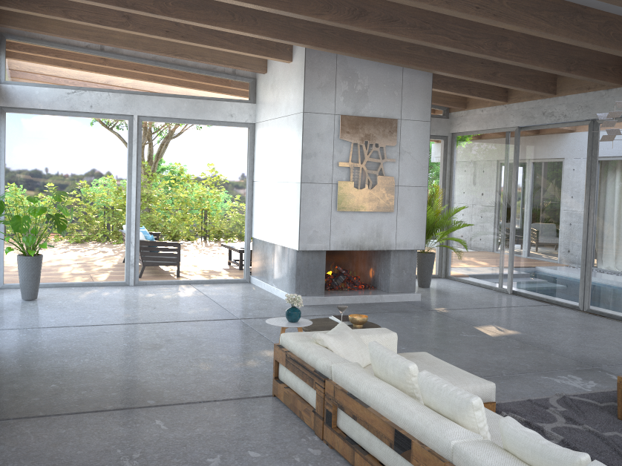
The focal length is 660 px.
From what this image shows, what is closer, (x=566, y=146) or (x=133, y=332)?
(x=133, y=332)

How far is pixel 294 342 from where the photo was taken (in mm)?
4986

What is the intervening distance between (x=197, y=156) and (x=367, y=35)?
11.7 ft

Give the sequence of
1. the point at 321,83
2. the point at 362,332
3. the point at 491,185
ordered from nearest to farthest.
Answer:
the point at 362,332 → the point at 321,83 → the point at 491,185

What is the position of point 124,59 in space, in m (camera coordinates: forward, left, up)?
(10.02, 2.89, 2.68)

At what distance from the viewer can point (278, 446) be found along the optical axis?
14.1ft

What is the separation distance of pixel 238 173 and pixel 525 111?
472 centimetres

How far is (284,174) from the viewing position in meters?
9.64

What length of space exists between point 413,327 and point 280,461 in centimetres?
426

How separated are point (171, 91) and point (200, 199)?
1.80 meters

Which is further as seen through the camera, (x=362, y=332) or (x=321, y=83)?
(x=321, y=83)

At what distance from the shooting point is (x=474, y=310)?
9.37m

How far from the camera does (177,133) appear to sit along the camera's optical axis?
412 inches

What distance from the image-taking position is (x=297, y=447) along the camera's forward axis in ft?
14.1

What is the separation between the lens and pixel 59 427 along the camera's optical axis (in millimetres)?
4428

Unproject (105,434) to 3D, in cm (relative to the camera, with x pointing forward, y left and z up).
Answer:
(434, 136, -133)

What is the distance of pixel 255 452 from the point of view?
4174 mm

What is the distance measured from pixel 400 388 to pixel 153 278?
7.24 m

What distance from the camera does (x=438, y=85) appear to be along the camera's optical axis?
34.0ft

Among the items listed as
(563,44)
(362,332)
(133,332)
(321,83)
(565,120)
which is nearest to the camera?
(362,332)

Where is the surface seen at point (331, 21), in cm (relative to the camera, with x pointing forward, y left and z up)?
(713, -22, 230)

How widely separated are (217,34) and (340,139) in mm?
2223

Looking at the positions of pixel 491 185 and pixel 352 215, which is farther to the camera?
pixel 491 185
